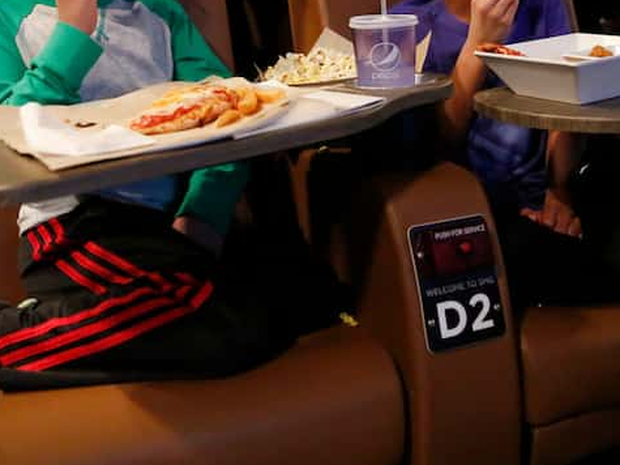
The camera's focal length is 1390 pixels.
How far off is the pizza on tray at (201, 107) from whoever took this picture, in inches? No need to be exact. 70
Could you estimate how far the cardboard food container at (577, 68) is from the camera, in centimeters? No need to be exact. 193
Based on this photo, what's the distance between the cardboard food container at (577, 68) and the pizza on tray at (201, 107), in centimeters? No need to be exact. 53
